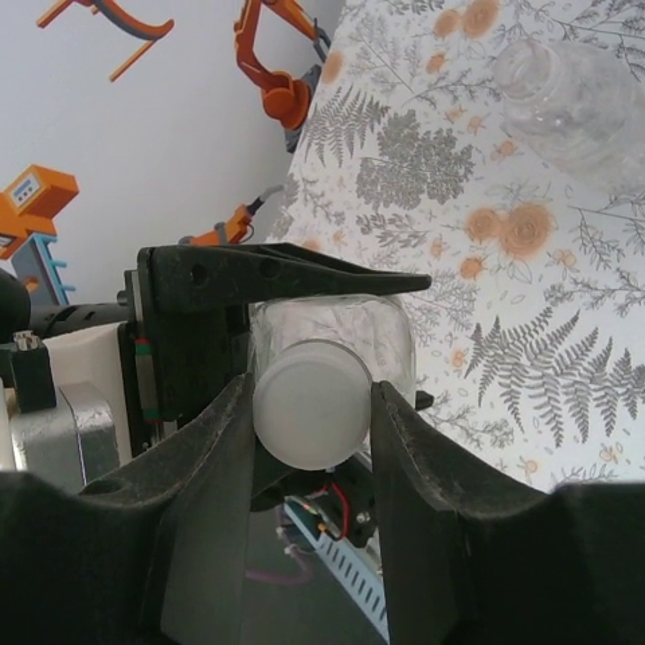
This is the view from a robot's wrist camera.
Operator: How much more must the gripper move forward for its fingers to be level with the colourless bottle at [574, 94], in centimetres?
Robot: 19.3 cm
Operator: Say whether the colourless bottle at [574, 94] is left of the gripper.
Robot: no
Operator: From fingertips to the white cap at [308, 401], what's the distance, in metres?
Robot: 0.013 m
